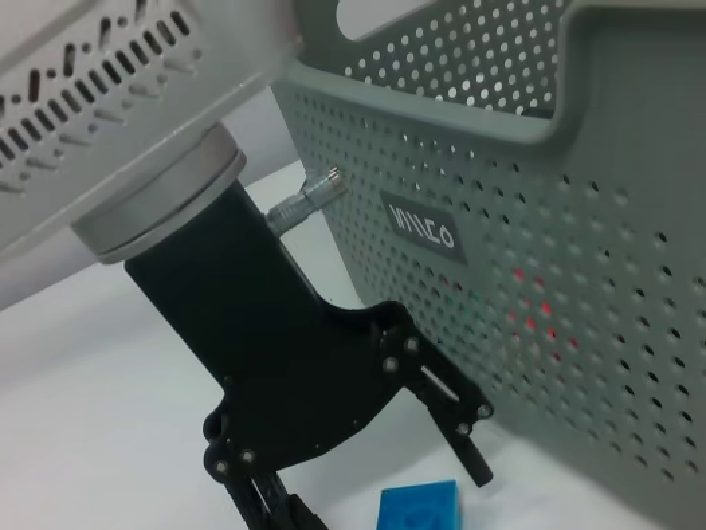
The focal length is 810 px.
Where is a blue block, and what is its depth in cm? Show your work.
Location: (419, 521)
Edge pixels: (376, 527), (460, 518)
Apparent span = √((460 − 376)² + (527 − 518)²) = 84 px
Physical span ≈ 3.3 cm
Distance = focal length × physical span / apparent span = 810 × 3.3 / 84 = 31.8 cm
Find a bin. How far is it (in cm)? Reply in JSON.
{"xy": [600, 228], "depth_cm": 21.8}
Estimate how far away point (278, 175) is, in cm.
68.9
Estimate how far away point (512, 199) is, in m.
0.244
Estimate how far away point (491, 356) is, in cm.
31.8
